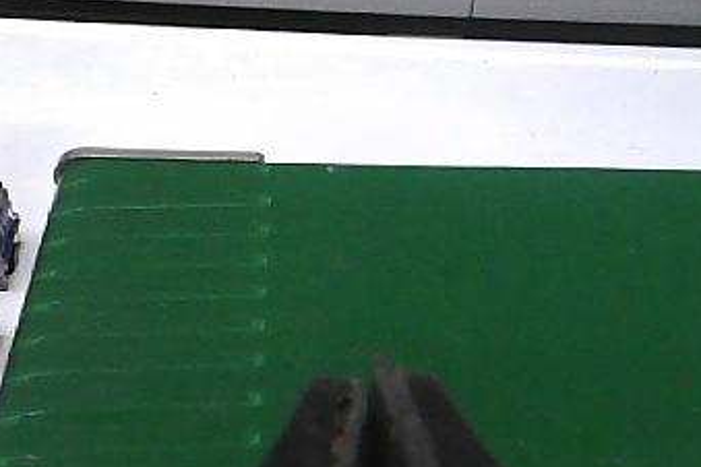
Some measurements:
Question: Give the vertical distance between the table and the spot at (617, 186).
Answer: 2.6 in

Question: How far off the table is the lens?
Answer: 13.2 in

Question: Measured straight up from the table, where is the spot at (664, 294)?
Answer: 2.6 in

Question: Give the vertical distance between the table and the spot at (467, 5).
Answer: 0.7 in

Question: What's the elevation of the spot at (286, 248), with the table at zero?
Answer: 2.6 in

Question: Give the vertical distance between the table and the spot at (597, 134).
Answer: 0.0 in

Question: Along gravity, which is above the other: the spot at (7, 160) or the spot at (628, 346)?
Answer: the spot at (628, 346)

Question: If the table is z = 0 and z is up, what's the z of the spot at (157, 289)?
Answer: 2.6 in

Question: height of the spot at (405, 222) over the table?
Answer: 2.6 in

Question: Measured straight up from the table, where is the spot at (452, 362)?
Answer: 2.6 in

